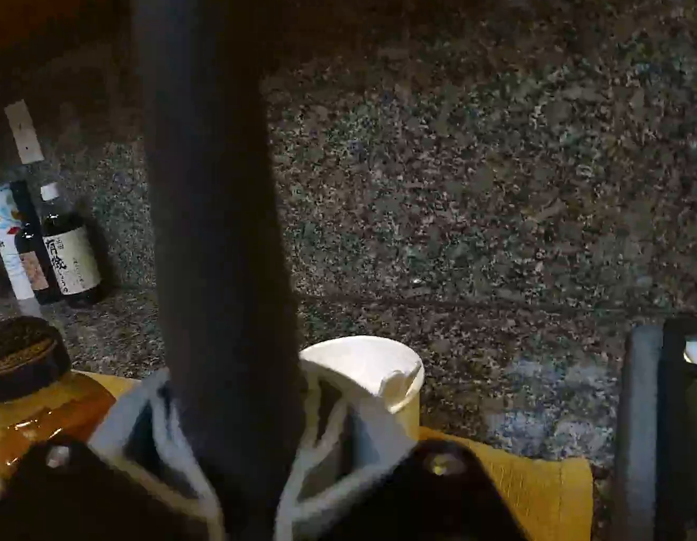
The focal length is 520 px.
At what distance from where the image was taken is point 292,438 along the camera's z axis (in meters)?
0.088

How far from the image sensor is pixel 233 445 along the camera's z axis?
8.4cm

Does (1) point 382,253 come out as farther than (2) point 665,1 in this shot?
Yes

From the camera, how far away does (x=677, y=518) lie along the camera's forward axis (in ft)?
0.989

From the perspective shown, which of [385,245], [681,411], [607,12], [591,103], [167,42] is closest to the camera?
[167,42]

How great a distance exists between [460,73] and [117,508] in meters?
0.498

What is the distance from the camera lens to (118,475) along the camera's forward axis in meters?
0.076

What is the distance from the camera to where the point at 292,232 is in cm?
64.9

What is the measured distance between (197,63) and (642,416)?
42.0 cm

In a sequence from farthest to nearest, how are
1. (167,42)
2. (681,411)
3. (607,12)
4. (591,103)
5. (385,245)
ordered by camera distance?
(385,245), (591,103), (607,12), (681,411), (167,42)

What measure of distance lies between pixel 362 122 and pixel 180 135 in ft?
1.645

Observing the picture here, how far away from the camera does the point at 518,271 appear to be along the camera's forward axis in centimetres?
55.5

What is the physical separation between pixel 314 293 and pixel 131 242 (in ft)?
1.086

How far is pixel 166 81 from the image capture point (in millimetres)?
69

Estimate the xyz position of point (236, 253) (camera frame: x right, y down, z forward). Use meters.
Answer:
(-0.016, -0.002, 0.076)

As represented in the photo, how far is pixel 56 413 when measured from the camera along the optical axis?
0.270 m

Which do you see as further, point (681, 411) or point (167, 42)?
point (681, 411)

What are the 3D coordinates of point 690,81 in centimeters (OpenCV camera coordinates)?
(29.2, -15.2, 42.2)

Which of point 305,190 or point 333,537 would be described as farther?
point 305,190

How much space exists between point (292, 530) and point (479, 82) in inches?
19.19

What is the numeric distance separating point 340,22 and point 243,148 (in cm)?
50.1

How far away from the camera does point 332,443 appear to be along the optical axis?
87mm

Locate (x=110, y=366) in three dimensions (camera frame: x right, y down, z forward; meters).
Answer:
(-0.279, 0.120, 0.585)
